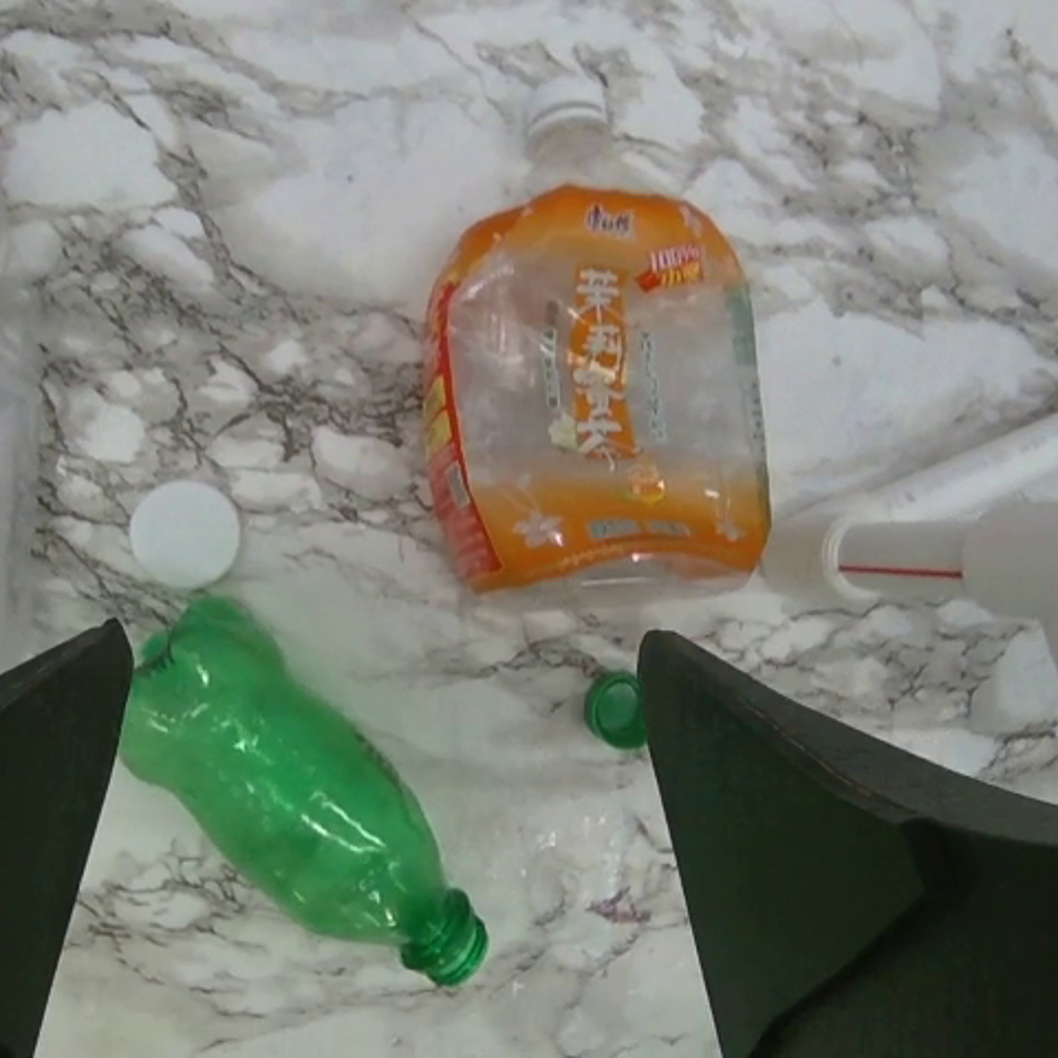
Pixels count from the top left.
<question>Suppose the picture is mirrored top-to-bottom. Is the orange bottle seen at (598, 452) then to the left or right of the green bottle seen at (305, 805)?
A. right
B. left</question>
<answer>A.</answer>
<question>Would you need to add to the green bottle seen at (305, 805)'s x-coordinate to reach the centre's x?
A. no
B. yes</question>
<answer>B.</answer>
<question>If the white cap seen at (186, 530) rested centered on top of the orange bottle seen at (598, 452), would it hide the orange bottle seen at (598, 452) from a camera looking straight down?
A. yes
B. no</question>
<answer>B.</answer>
<question>If an outpainting tool extended the scene outward past the white cap seen at (186, 530), away from the orange bottle seen at (598, 452), which border would grow, right or left?
A. right
B. left</question>
<answer>B.</answer>
<question>If the camera can't move and both are equally far away, which of the white cap seen at (186, 530) or the orange bottle seen at (598, 452) would need a more wide-angle setting to fill the picture?
A. the orange bottle
B. the white cap</question>
<answer>A.</answer>
